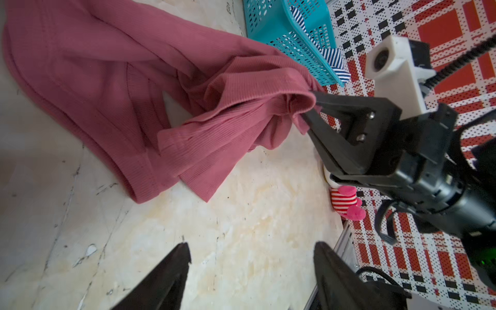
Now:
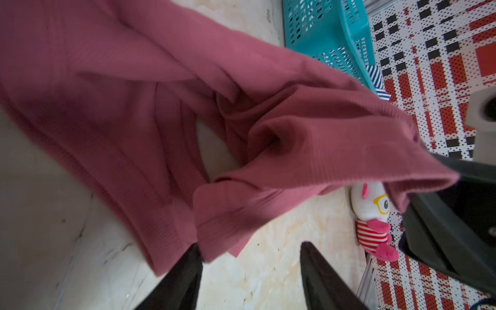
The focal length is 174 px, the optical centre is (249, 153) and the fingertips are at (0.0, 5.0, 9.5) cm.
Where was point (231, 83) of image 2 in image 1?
[186, 60]
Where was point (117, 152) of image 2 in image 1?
[99, 114]
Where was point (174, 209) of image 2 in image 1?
[148, 155]
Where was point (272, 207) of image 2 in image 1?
[212, 136]
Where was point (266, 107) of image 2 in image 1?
[213, 78]
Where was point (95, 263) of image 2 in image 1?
[90, 193]
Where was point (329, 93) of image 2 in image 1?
[255, 59]
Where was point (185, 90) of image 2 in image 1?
[152, 70]
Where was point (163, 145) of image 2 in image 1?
[136, 113]
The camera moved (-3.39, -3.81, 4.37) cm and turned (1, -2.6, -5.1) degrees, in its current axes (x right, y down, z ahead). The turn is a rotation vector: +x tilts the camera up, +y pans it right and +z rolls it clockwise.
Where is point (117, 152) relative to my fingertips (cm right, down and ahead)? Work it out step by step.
Same point in image 1: (99, 114)
Lens distortion: small
Corrected for the turn = (99, 114) rotated by (-1, 2.6, 5.1) degrees = (117, 106)
Disparity in y = 106 - 152 = -46 px
Pixels from centre = 106 - 153 = -47 px
Depth = (focal length · move down - pixels from centre · move ahead) / disparity = (174 · (-3.81) - (-47) · 4.37) / (-46) = (-662.94 - (-205.39)) / (-46) = -457.55 / (-46) = 9.9 cm
Right of the camera = (x - centre x) · depth / focal length = (117 - 249) · 9.9 / 174 = -7.5 cm
Down from the camera = (y - centre y) · depth / focal length = (152 - 153) · 9.9 / 174 = -0.1 cm
From the fingertips = (right, down, depth) - fingertips = (-7.5, -0.1, 9.9) - (0.0, 5.0, 9.5) = (-7.5, -5.1, 0.4) cm
Between the fingers? no
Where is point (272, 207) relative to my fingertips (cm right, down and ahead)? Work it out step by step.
Same point in image 1: (212, 136)
Lens distortion: small
Corrected for the turn = (212, 136) rotated by (-1, 2.6, 5.1) degrees = (222, 136)
Disparity in y = 136 - 207 = -71 px
Pixels from centre = 136 - 153 = -17 px
Depth = (focal length · move down - pixels from centre · move ahead) / disparity = (174 · (-3.81) - (-17) · 4.37) / (-71) = (-662.94 - (-74.29)) / (-71) = -588.65 / (-71) = 8.3 cm
Right of the camera ≈ 1.1 cm
Down from the camera ≈ 2.4 cm
From the fingertips = (right, down, depth) - fingertips = (1.1, 2.4, 8.3) - (0.0, 5.0, 9.5) = (1.1, -2.6, -1.2) cm
Between the fingers? no
